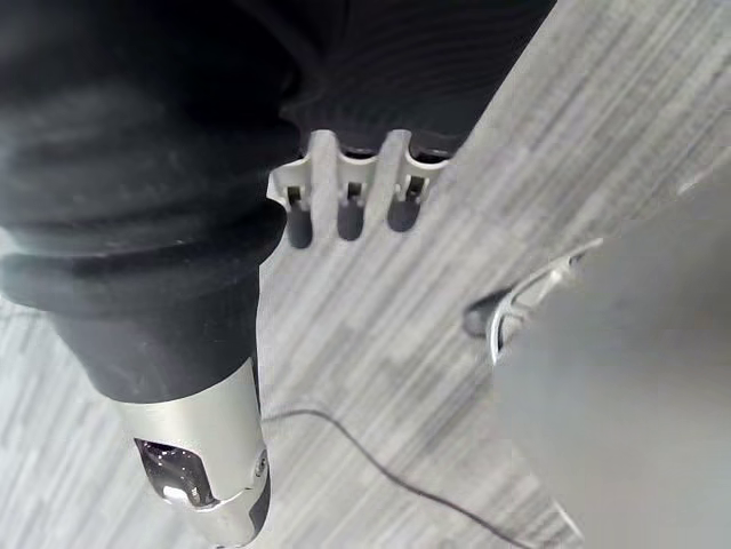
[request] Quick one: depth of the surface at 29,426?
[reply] 1051 mm
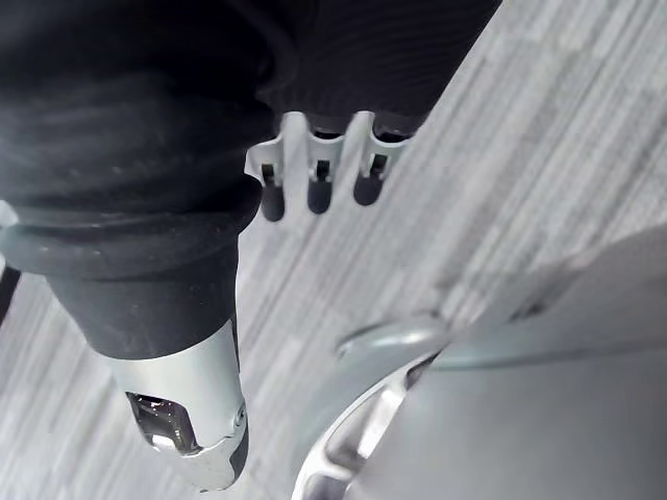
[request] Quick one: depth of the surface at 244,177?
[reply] 63 mm
